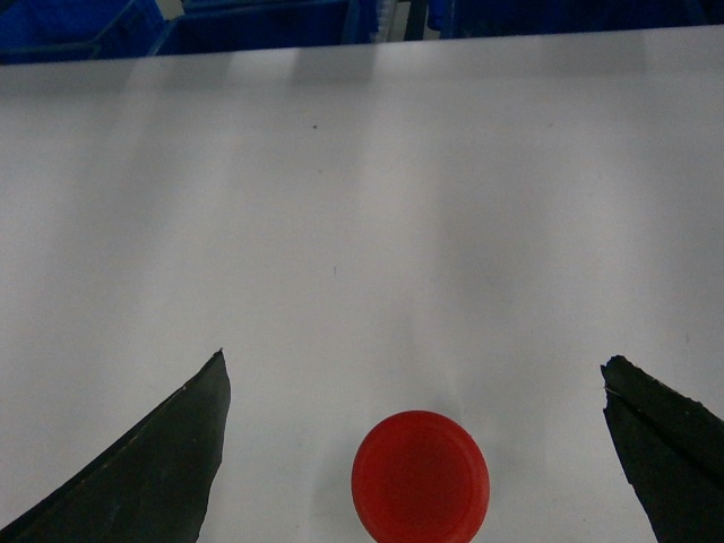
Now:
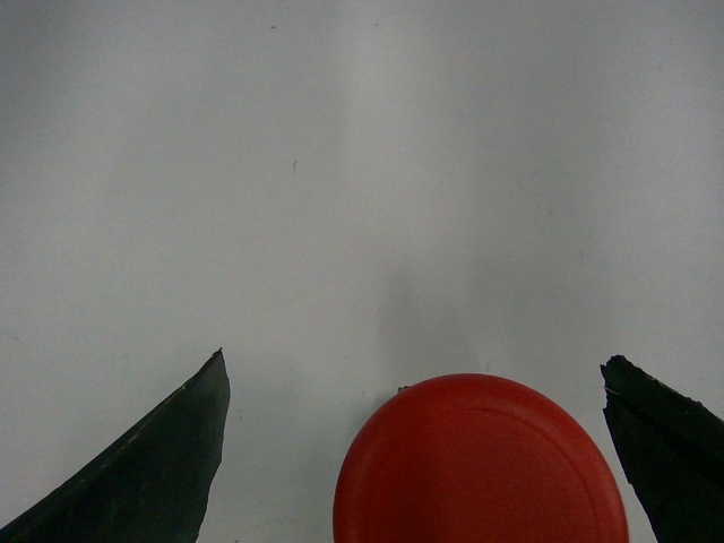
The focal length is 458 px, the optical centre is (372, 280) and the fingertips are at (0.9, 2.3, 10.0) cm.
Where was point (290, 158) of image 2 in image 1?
[331, 265]
